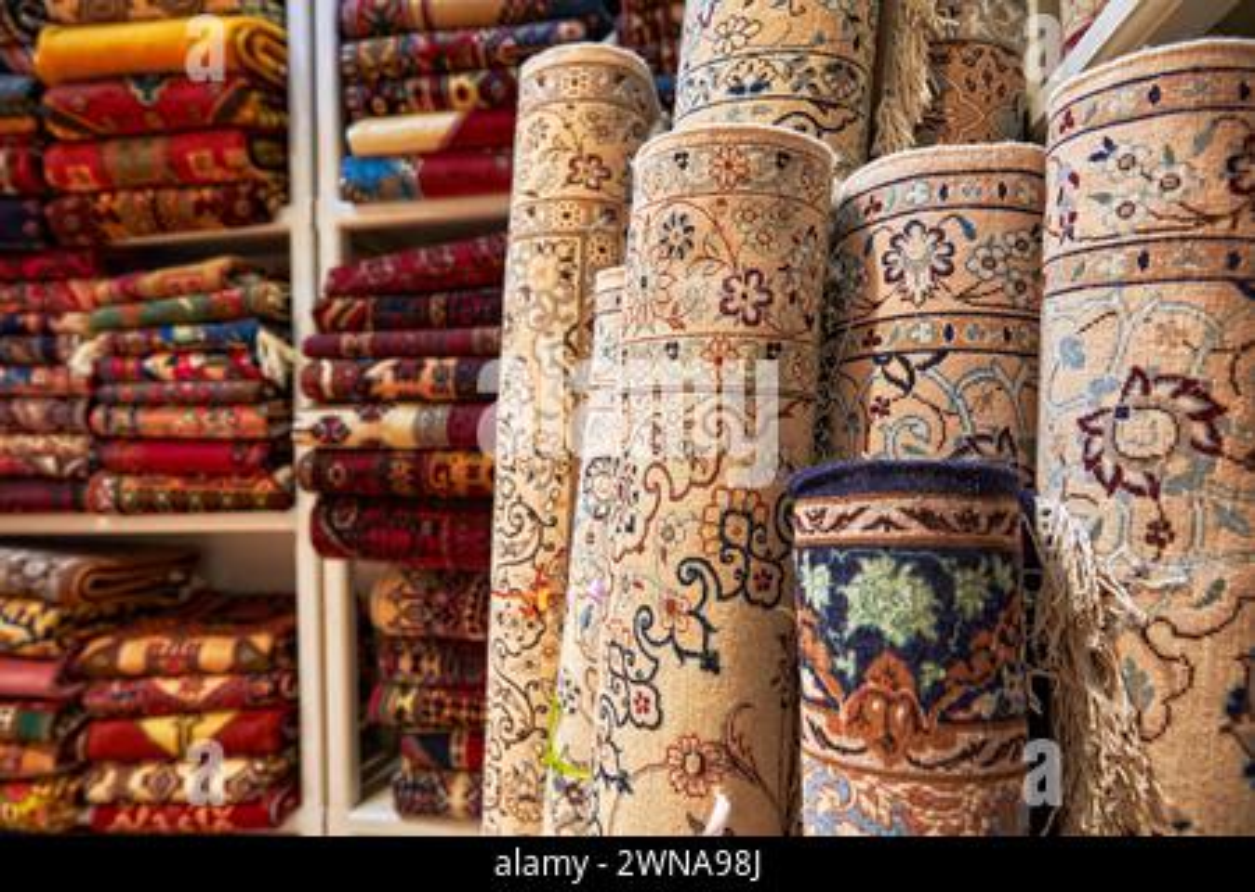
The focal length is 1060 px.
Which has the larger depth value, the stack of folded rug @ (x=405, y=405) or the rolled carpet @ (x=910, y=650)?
the stack of folded rug
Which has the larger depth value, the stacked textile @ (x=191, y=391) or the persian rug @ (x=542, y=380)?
the stacked textile
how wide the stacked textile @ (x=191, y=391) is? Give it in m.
0.47 m
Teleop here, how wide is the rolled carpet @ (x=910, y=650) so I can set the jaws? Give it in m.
0.19 m
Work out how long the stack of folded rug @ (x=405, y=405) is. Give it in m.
0.55 m
